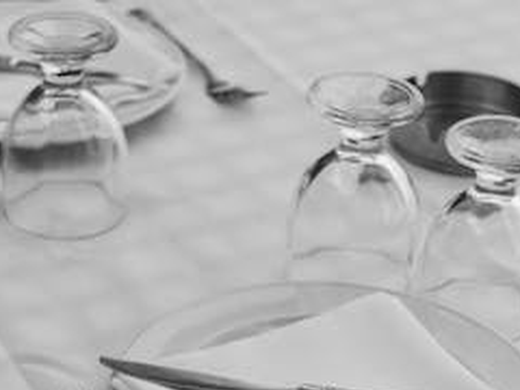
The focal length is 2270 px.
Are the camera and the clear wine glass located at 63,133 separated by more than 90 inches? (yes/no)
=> no
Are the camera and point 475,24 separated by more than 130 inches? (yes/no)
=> no
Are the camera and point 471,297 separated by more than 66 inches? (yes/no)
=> no
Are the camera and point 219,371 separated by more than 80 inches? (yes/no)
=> no
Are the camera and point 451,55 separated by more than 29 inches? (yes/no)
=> yes
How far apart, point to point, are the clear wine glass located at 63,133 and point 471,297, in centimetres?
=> 26
